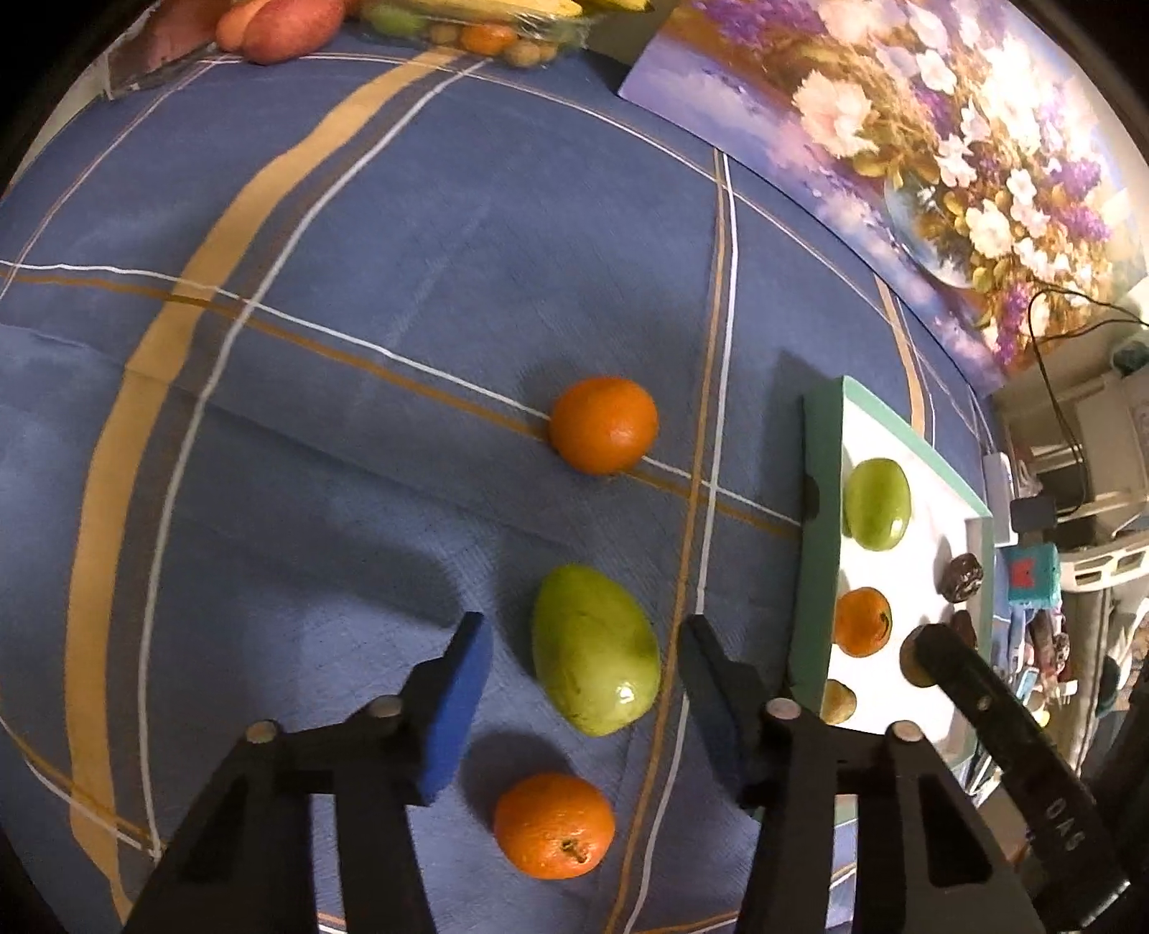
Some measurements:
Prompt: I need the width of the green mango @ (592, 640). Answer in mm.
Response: 37 millimeters

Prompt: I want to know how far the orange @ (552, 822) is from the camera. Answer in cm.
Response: 10.6 centimeters

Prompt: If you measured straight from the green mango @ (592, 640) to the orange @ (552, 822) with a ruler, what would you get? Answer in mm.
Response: 59 millimeters

